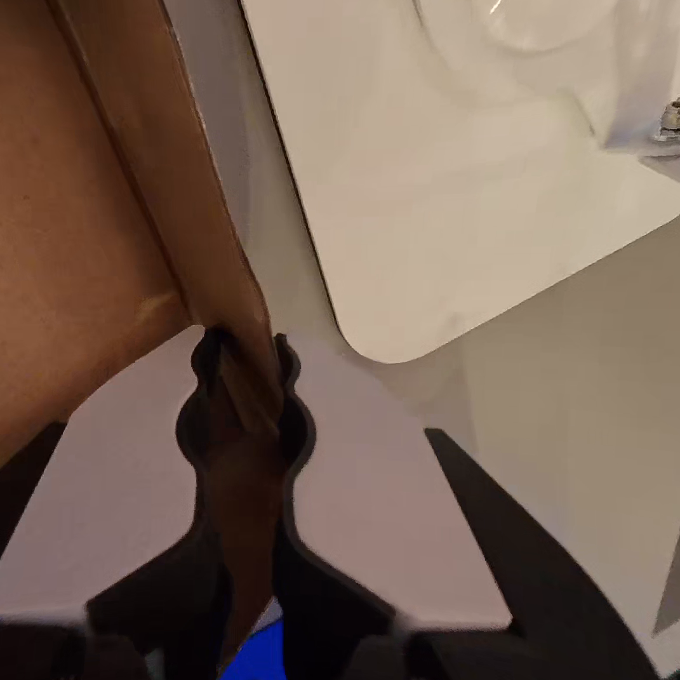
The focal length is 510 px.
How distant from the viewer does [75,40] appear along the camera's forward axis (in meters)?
0.106

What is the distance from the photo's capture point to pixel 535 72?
0.545ft

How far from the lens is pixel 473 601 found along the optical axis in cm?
6.7

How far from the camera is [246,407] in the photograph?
14.9cm

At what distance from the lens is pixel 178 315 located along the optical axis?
0.481 ft

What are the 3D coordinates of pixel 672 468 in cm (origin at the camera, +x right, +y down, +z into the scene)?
(19.1, 8.1, 34.8)

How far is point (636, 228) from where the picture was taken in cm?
22.5

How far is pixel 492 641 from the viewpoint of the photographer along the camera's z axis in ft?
0.207

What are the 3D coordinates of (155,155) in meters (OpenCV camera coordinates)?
(-0.042, -0.040, 0.109)

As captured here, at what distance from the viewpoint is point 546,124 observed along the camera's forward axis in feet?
0.596

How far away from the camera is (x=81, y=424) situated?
0.275 feet
